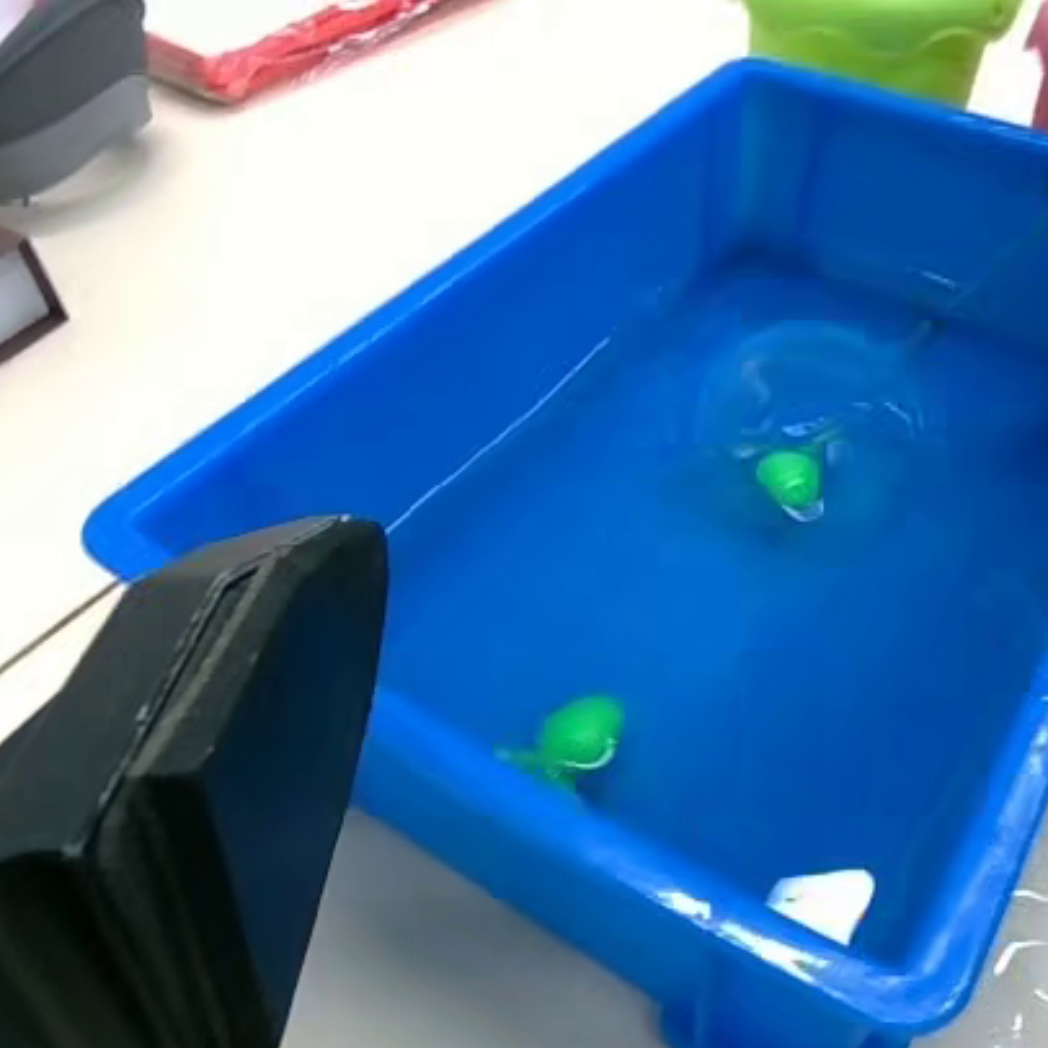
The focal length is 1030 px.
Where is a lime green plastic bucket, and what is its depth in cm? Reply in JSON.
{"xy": [912, 42], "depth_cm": 36.4}
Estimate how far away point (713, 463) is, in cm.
31.6
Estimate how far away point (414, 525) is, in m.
0.288
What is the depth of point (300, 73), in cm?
53.5
